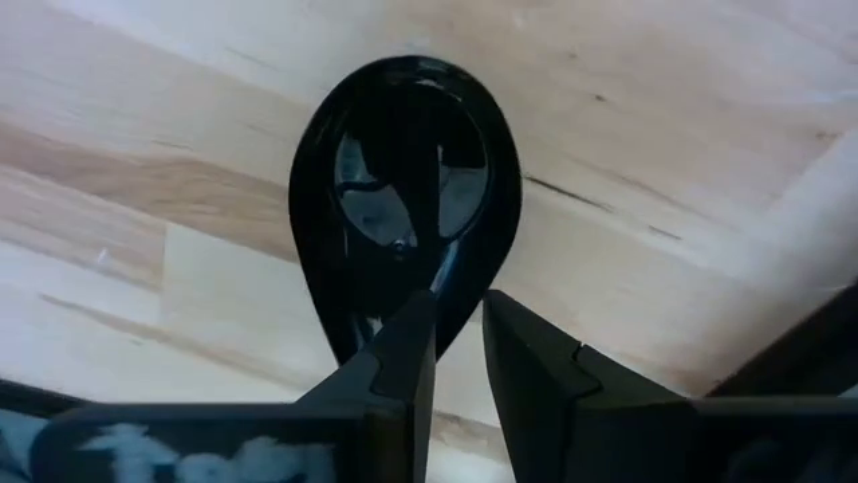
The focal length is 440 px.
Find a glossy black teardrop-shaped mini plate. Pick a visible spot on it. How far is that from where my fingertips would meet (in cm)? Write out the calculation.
Where the fingertips would meet: at (469, 312), depth ≈ 10.9 cm
Glossy black teardrop-shaped mini plate: at (406, 180), depth ≈ 9.8 cm
Forward = object depth − fingertip depth = 9.8 − 10.9 = -1.1 cm
Right of the fingertips ≈ -1.5 cm
Down from the fingertips ≈ -3.1 cm
Total distance = √(forward² + right² + down²) = √((-1.1)² + (-1.5)² + (-3.1)²) = 3.6 cm
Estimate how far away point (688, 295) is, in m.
0.118
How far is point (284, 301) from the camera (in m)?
0.127
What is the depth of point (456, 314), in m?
0.116
